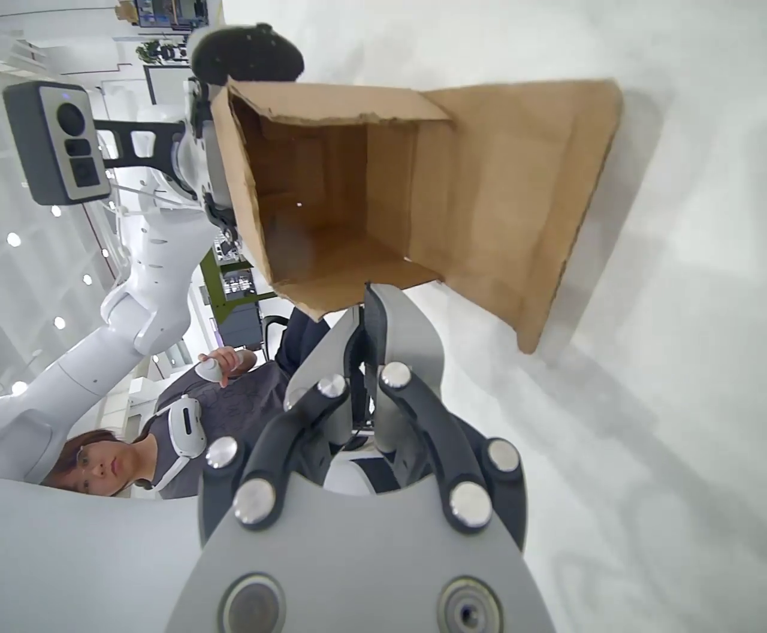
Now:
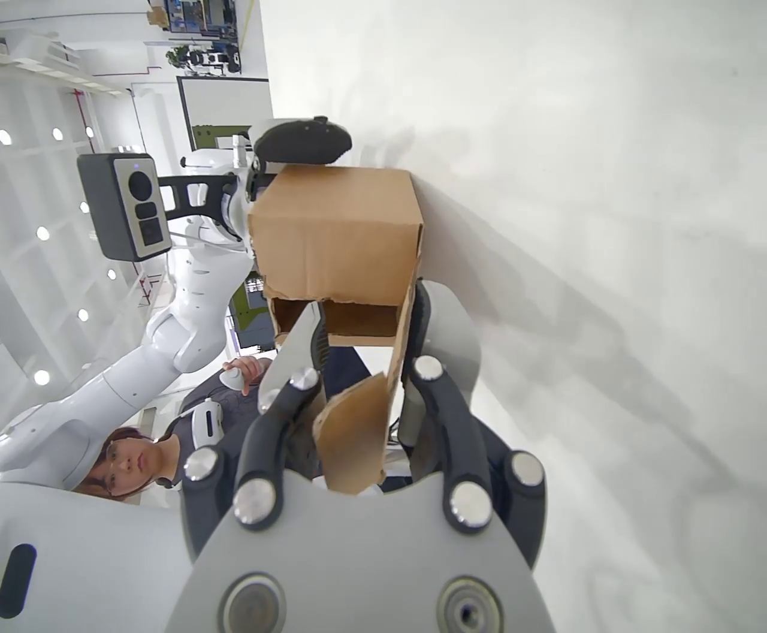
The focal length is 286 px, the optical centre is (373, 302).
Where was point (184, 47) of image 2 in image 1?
[155, 41]
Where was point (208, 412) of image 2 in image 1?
[185, 409]
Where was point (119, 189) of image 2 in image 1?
[46, 120]
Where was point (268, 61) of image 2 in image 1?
hidden
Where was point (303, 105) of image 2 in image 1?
hidden
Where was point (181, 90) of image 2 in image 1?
[148, 79]
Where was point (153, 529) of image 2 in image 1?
[118, 523]
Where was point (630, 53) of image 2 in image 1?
out of view
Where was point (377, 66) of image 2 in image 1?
out of view
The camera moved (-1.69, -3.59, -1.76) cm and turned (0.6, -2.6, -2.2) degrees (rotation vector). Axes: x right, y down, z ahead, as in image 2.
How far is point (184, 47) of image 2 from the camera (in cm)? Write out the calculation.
Same point in image 1: (155, 41)
Lens distortion: too large to triangulate
Depth ~ 412.3 cm
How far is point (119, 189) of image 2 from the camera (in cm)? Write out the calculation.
Same point in image 1: (46, 120)
Lens distortion: too large to triangulate
Depth ~ 15.2 cm
